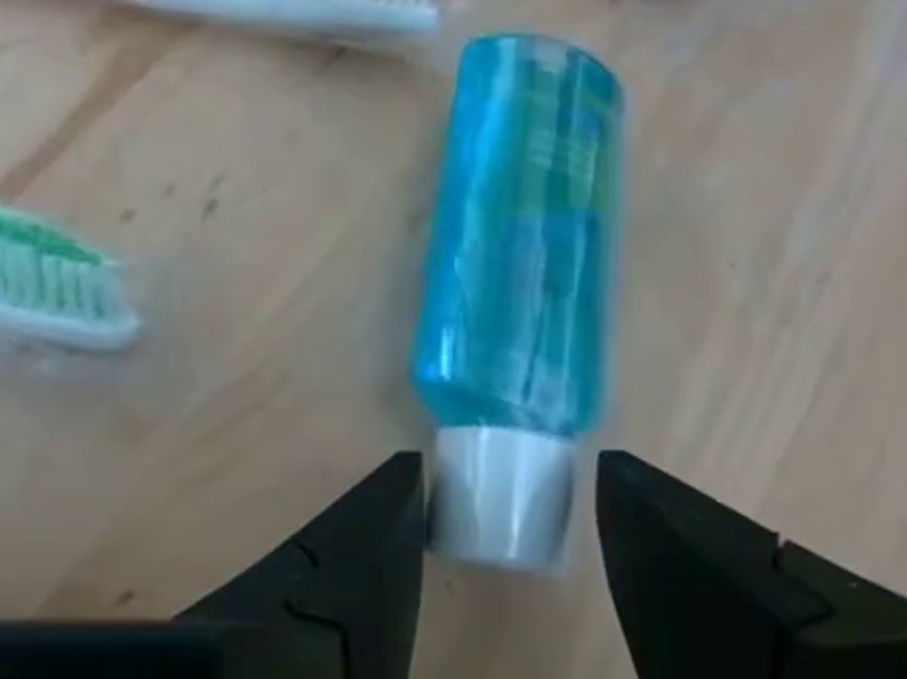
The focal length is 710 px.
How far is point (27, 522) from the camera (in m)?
0.106
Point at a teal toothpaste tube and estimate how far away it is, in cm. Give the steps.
Location: (519, 221)
Edge pixels: (488, 564), (541, 39)
Apparent span = sqrt((541 - 488)**2 + (564 - 39)**2) = 528 px
True span ~ 8.1 cm
Distance from the camera = focal length * true span / apparent span = 710 * 8.1 / 528 = 10.9 cm
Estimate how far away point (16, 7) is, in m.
0.126
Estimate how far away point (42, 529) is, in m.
0.106
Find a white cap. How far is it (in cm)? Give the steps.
Location: (501, 496)
Edge pixels: (493, 567), (509, 428)
Apparent span = sqrt((509 - 493)**2 + (567 - 428)**2) = 140 px
True span ~ 2.0 cm
Distance from the camera = focal length * true span / apparent span = 710 * 2.0 / 140 = 10.1 cm
